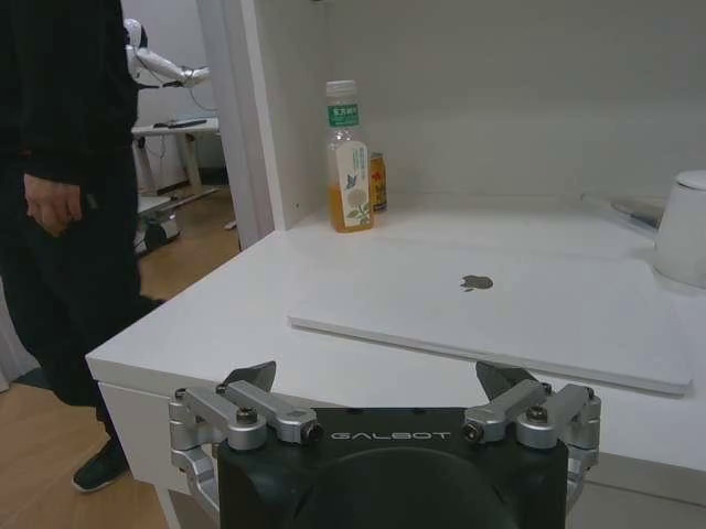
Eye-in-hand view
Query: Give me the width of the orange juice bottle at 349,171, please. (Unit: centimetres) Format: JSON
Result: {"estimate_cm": 5.4}
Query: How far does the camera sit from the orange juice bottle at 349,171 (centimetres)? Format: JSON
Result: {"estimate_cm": 59.3}
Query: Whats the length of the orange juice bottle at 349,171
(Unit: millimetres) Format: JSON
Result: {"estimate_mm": 198}
